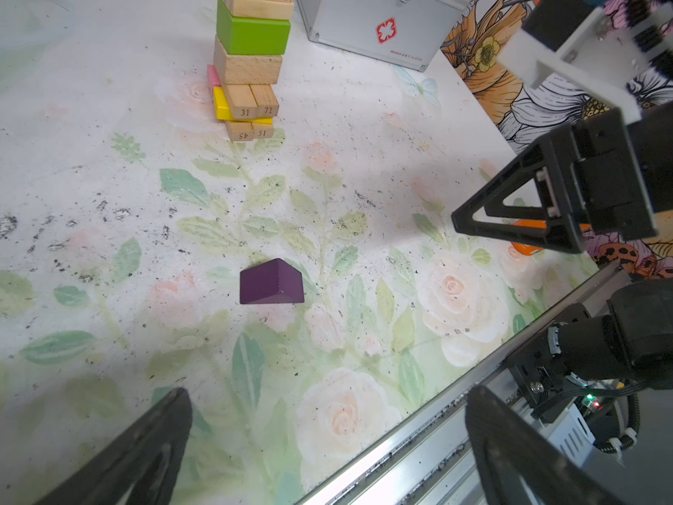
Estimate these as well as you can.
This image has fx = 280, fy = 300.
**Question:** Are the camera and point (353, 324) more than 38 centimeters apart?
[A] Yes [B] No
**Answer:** B

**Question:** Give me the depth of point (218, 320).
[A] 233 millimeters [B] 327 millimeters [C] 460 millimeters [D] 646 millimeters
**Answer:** A

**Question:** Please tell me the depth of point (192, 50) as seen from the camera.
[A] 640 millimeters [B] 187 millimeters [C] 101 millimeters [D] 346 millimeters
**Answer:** D

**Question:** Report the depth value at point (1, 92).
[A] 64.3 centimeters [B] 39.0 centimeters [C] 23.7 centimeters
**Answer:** C

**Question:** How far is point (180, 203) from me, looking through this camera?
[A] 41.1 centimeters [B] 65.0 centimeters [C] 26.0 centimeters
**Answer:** C

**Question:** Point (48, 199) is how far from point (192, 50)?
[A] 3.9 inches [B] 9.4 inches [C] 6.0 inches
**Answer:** B

